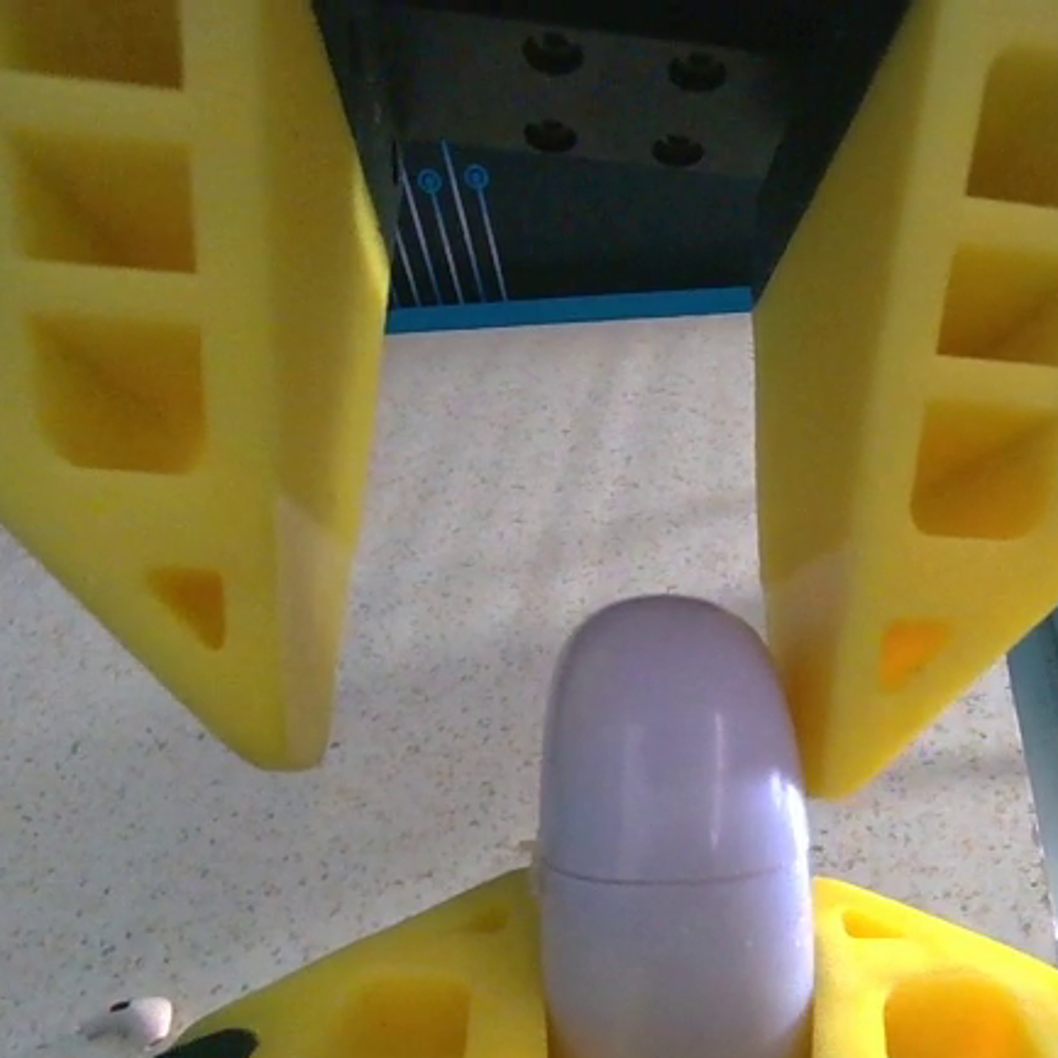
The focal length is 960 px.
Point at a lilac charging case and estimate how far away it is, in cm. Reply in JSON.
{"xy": [670, 902], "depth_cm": 6.0}
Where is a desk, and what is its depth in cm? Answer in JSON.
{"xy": [499, 489], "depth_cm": 54.7}
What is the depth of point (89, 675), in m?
0.470
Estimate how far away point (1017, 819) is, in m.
0.347
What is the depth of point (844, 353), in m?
0.073
